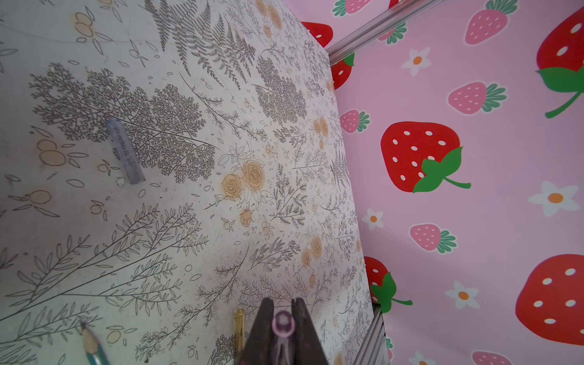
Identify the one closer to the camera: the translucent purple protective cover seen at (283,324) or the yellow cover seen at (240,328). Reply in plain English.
The translucent purple protective cover, by the look of it.
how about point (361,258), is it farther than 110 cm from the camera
No
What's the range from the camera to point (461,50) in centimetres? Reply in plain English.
It's 45.1 cm away.
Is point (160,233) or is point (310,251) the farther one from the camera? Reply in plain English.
Point (310,251) is farther.
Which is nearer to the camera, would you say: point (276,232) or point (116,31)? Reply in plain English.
Point (116,31).
